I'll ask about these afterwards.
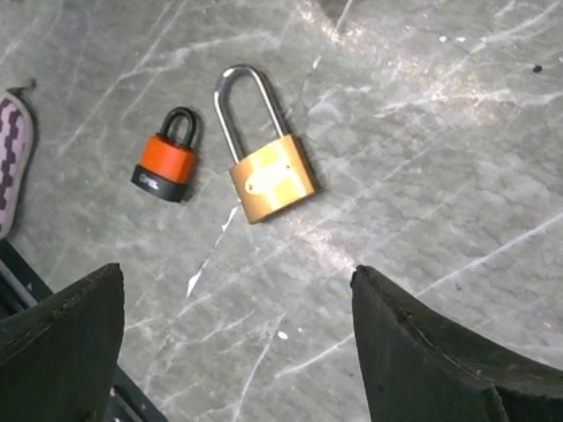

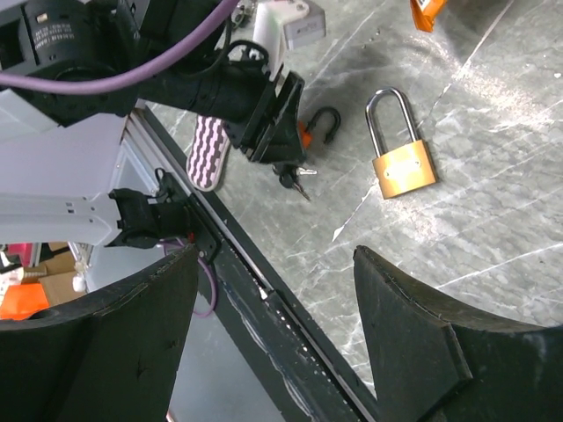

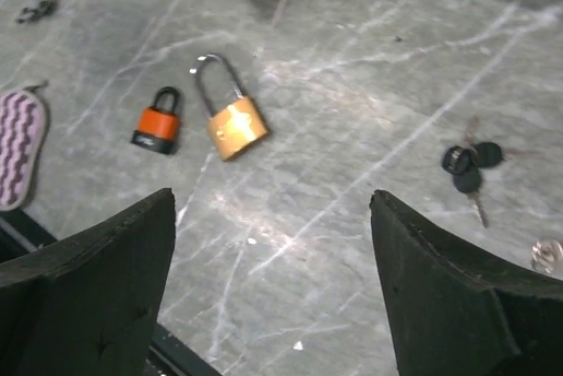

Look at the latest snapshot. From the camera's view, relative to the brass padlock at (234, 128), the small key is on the right.
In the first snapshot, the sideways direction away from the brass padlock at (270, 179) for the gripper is left.
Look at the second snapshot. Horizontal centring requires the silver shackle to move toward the left.
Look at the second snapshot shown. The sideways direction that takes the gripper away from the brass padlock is left.
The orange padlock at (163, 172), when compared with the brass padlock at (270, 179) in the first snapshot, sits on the left.
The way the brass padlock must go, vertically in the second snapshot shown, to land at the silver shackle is up.
